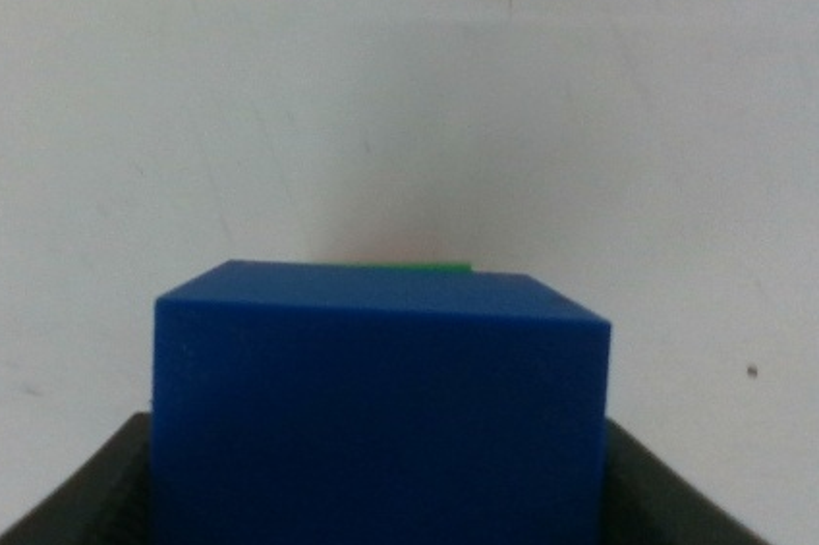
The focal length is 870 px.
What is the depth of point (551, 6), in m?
0.31
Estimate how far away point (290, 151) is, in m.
0.30
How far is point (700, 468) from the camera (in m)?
0.29
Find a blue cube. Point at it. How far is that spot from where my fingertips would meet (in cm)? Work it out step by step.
Where the fingertips would meet: at (362, 488), depth ≈ 11.9 cm
Blue cube: at (379, 431), depth ≈ 11.9 cm
Forward = object depth − fingertip depth = 11.9 − 11.9 = 0.0 cm
Right of the fingertips ≈ 0.2 cm
Down from the fingertips ≈ -0.8 cm
Straight-line distance = √(forward² + right² + down²) = √(0.0² + 0.2² + (-0.8)²) = 0.8 cm
